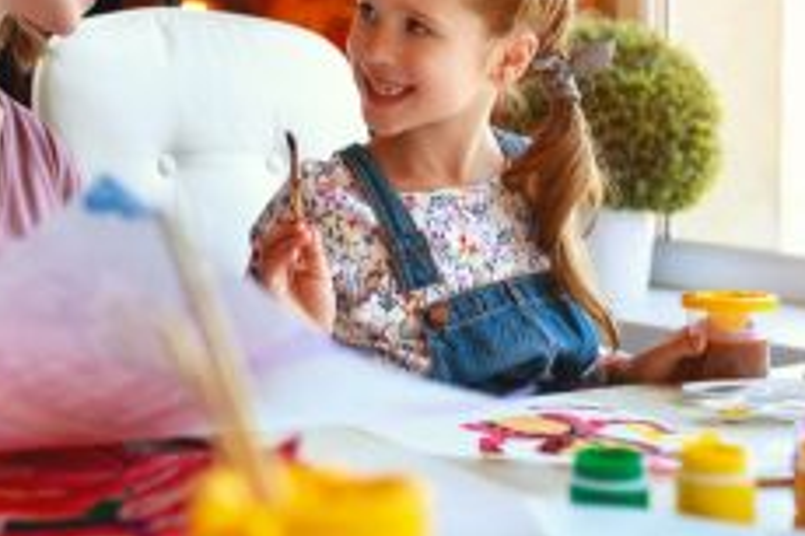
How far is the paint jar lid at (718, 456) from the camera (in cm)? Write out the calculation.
Opposite edges: (678, 454), (749, 454)
Actual size: about 3.6 cm
Apparent size = 749 - 678 = 71 px
Focal length: about 1480 px
Depth = focal length * actual size / apparent size = 1480 * 3.6 / 71 = 75.0 cm
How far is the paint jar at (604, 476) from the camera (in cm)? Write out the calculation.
Opposite edges: (569, 481), (648, 481)
Actual size: about 4.1 cm
Apparent size = 648 - 569 = 79 px
Depth = focal length * actual size / apparent size = 1480 * 4.1 / 79 = 76.8 cm
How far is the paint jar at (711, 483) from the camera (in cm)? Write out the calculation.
Opposite edges: (715, 432), (715, 521)
Actual size: about 4.5 cm
Apparent size = 521 - 432 = 89 px
Depth = focal length * actual size / apparent size = 1480 * 4.5 / 89 = 74.8 cm
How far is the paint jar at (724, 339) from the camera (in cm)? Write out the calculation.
Opposite edges: (682, 303), (779, 303)
Actual size: about 8.3 cm
Apparent size = 779 - 682 = 97 px
Depth = focal length * actual size / apparent size = 1480 * 8.3 / 97 = 126.6 cm
